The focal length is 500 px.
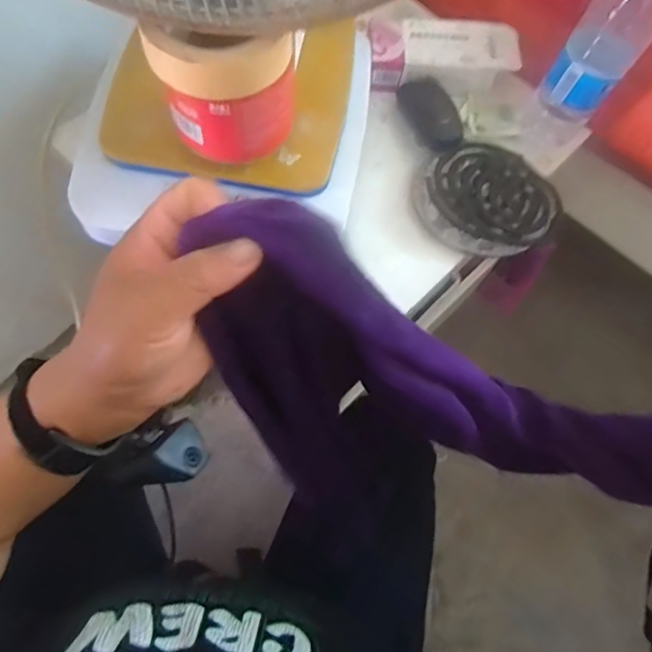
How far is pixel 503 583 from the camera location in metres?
0.845

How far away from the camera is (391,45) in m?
0.546

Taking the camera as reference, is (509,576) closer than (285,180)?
No

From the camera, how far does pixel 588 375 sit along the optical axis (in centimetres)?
94.8

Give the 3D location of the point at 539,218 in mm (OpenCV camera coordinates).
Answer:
(214, -108, 500)

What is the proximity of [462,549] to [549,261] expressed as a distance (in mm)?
599

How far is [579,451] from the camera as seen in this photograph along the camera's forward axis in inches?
14.57

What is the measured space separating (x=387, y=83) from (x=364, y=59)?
51 millimetres

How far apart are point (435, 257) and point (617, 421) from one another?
0.724ft

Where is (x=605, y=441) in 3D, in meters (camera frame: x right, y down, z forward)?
(0.203, 0.084, 0.361)

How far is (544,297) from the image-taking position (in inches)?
41.40

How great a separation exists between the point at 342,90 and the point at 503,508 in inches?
28.36

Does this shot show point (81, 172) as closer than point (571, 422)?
No

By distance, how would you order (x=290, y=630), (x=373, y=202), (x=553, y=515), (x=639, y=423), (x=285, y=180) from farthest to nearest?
(x=553, y=515) → (x=373, y=202) → (x=285, y=180) → (x=639, y=423) → (x=290, y=630)

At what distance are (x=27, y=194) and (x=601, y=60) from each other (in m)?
0.697

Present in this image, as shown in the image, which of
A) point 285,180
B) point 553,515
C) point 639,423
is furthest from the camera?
point 553,515

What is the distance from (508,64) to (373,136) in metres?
0.171

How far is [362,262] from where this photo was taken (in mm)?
490

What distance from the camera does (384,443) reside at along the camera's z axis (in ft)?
1.909

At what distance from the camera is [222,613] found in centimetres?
32.4

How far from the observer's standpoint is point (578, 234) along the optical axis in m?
1.002

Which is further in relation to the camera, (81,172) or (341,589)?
(341,589)

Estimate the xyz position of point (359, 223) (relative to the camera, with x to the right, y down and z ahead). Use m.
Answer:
(0.034, -0.103, 0.504)
